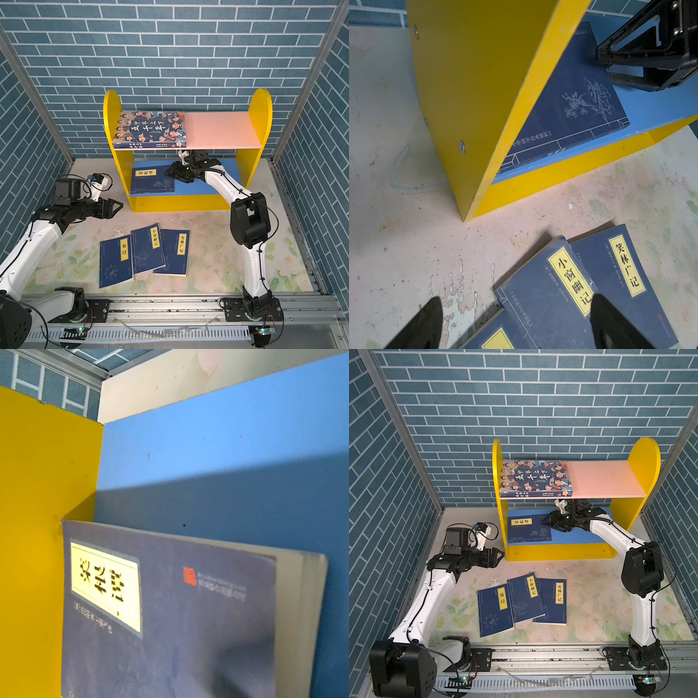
the yellow title label located at column 107, row 585 z-depth (mm): 170
the spot at pixel column 156, row 561 z-depth (mm): 129
the spot at pixel column 36, row 685 z-depth (mm): 225
the spot at pixel column 253, row 410 z-depth (mm): 123
the spot at pixel column 69, row 497 z-depth (mm): 230
the spot at pixel column 136, row 632 z-depth (mm): 142
dist the yellow title label located at column 107, row 585 to the spot at pixel column 136, row 632 (mm): 37
